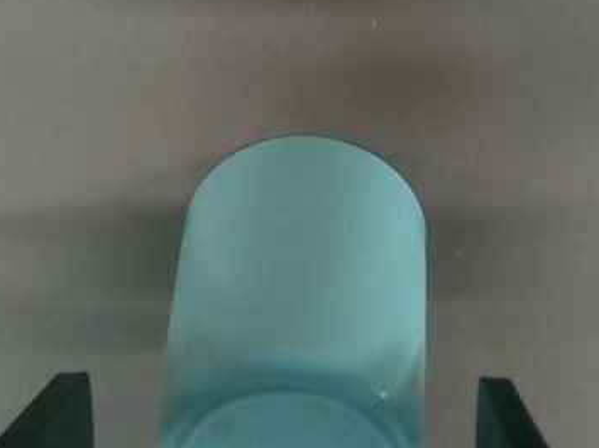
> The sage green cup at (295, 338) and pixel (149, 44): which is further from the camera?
Pixel (149, 44)
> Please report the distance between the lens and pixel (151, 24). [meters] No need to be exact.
0.17 m
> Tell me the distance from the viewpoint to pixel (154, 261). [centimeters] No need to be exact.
22 cm
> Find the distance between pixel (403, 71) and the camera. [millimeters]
179 mm
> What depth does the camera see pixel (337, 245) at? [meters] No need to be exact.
0.16 m
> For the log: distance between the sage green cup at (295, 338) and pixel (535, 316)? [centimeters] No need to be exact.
12 cm
